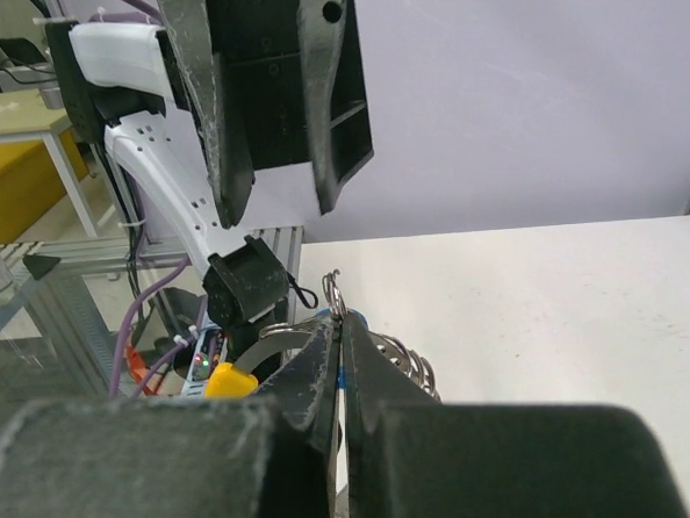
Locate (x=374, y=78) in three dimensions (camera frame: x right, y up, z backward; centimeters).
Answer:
(4.5, 27.4, -69.1)

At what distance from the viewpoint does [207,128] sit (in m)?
0.163

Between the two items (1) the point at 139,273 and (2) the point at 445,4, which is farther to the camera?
(1) the point at 139,273

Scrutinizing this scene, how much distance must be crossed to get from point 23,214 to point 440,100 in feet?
8.998

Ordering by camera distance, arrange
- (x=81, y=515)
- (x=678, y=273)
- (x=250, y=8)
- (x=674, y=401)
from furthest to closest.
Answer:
1. (x=678, y=273)
2. (x=674, y=401)
3. (x=250, y=8)
4. (x=81, y=515)

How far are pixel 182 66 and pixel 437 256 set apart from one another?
58.7 centimetres

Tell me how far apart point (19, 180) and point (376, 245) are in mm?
2665

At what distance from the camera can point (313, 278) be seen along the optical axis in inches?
27.36

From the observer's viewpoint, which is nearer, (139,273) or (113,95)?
(113,95)

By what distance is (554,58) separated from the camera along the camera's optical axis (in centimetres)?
68.1

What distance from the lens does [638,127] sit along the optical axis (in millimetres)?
742

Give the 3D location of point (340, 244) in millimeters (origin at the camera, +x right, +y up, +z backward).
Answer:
(-7, 24, -771)

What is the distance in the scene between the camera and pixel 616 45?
673 mm

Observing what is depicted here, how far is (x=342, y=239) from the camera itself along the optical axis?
850 millimetres

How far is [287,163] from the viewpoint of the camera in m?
0.226

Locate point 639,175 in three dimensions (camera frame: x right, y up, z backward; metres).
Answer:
(0.519, 0.146, -0.791)

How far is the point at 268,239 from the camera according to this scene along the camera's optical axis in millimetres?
797

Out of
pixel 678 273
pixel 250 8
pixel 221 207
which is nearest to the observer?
pixel 221 207

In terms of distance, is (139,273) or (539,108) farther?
(139,273)

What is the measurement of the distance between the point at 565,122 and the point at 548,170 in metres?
0.083

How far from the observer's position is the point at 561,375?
0.502 metres

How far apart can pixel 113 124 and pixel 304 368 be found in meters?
0.492

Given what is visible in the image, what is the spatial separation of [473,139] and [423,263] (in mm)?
226
